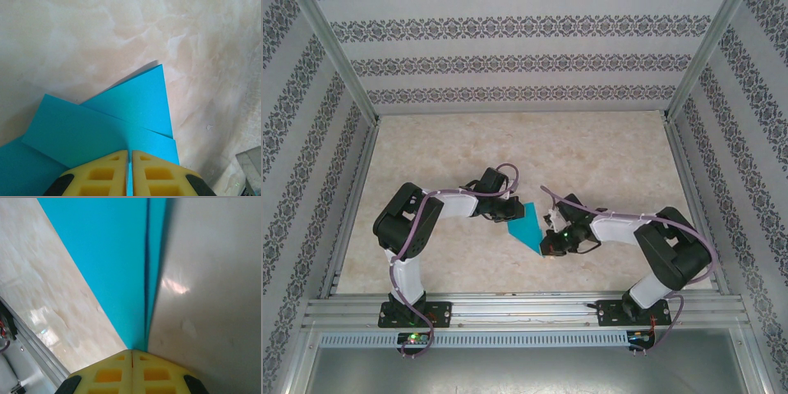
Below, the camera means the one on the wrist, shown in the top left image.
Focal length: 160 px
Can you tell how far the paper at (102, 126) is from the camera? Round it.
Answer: Looks like 8 centimeters.
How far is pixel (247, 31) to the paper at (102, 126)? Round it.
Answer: My estimate is 21 centimeters.
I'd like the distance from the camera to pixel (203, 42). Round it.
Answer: Maybe 13 centimeters.
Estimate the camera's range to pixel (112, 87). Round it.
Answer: Its depth is about 8 centimeters.
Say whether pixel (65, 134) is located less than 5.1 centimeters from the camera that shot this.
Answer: No
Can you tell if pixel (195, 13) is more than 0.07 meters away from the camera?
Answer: Yes
